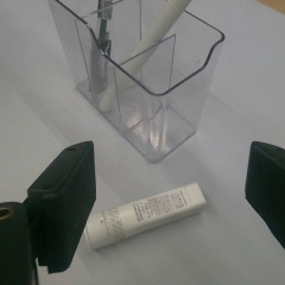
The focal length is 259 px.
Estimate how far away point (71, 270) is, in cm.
18.0
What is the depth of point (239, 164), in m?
0.227
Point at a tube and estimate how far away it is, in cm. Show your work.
Pixel: (146, 214)
Edges: (140, 200), (149, 228)
Apparent size = sqrt((149 - 140)^2 + (228 - 200)^2) = 29 px
Real size ≈ 2.1 cm
Distance = focal length * real size / apparent size = 259 * 2.1 / 29 = 18.8 cm
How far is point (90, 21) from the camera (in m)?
0.192
